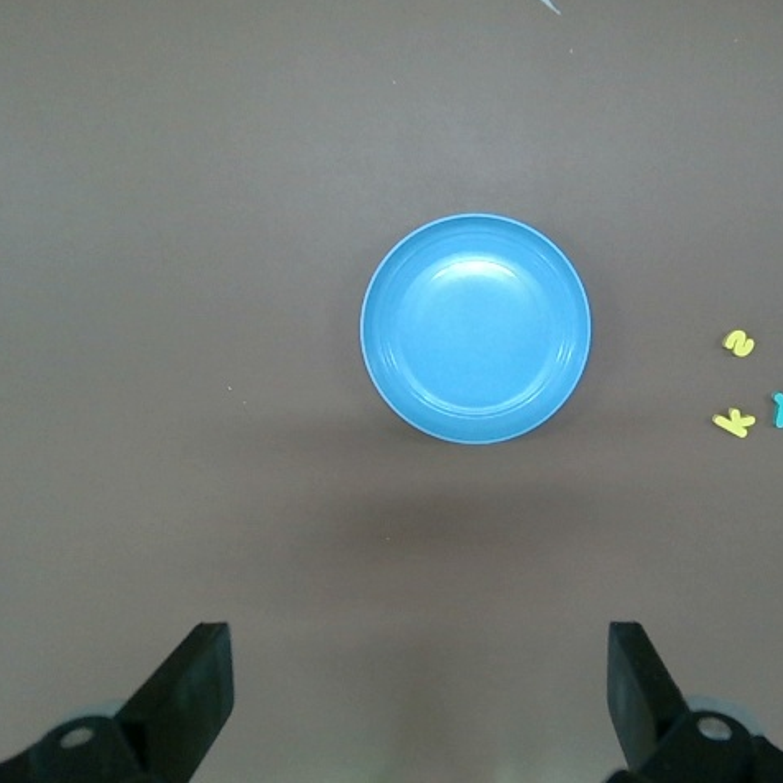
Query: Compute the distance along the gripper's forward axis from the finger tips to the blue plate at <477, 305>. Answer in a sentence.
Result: Counting only the direction the gripper points, the blue plate at <477, 305> is ahead of the jaw tips by 0.404 metres.
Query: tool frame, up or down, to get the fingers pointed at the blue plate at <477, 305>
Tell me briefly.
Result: Move the gripper up.
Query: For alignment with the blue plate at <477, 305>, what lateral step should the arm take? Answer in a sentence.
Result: The left/right gap between the gripper fingers and the blue plate at <477, 305> measures 0.023 metres to the right.
